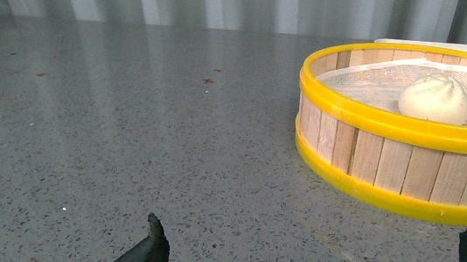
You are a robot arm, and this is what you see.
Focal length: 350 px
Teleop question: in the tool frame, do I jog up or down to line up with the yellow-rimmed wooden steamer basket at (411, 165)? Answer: down
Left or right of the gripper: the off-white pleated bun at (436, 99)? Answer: right
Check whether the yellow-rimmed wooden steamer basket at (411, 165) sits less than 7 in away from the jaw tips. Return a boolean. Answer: true
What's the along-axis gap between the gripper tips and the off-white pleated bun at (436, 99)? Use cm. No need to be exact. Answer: 19 cm
